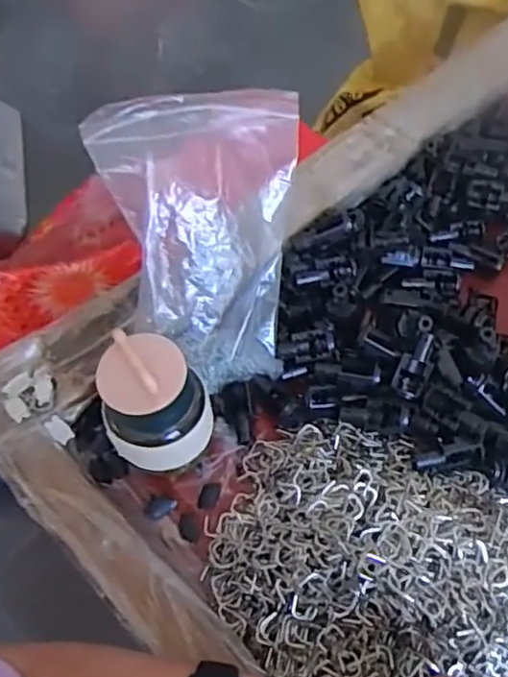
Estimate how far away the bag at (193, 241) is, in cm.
48.6
